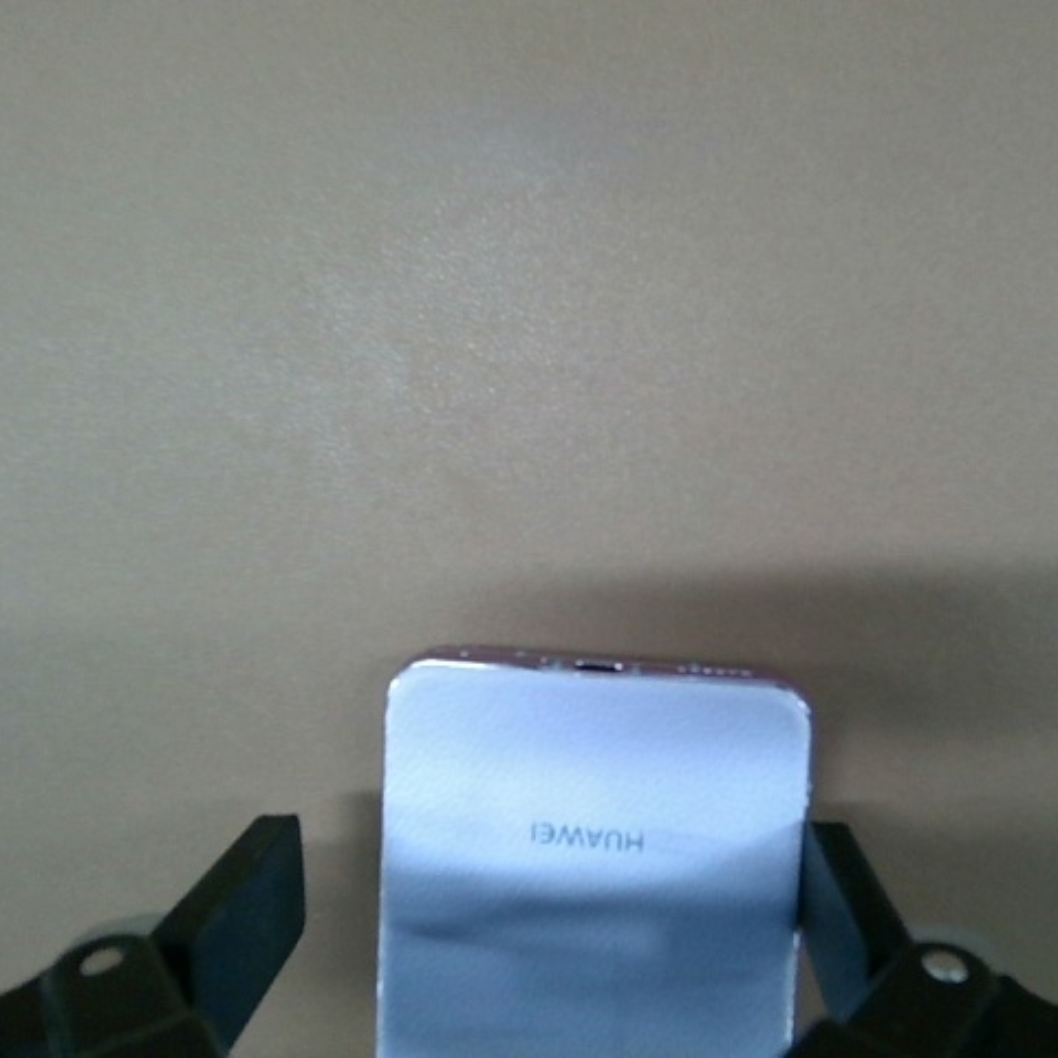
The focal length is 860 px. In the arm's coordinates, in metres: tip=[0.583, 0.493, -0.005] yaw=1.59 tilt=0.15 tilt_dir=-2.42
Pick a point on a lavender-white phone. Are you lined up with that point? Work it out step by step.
Lavender-white phone: pixel (594, 849)
Going straight down, the gripper lands at: (562, 842)
Offset right in the image: about 0.008 m
Offset up in the image: about 0.006 m
Image right, in the arm's axes = (cos(yaw), sin(yaw)) = (cos(1.59), sin(1.59)) = (-0.019, 1.000)
Image up, in the arm's axes = (-sin(yaw), cos(yaw)) = (-1.000, -0.019)
Move = offset right * image right + offset up * image up = 0.008 * (-0.019, 1.000) + 0.006 * (-1.000, -0.019) = (-0.006, 0.008) m
New position = tip + move = (0.583, 0.493) + (-0.006, 0.008) = (0.577, 0.501) m
Length of the move = sqrt((-0.006)^2 + 0.008^2) = 0.010 m
Lined up (within 0.02 m)? 0.010 < 0.02, so yes
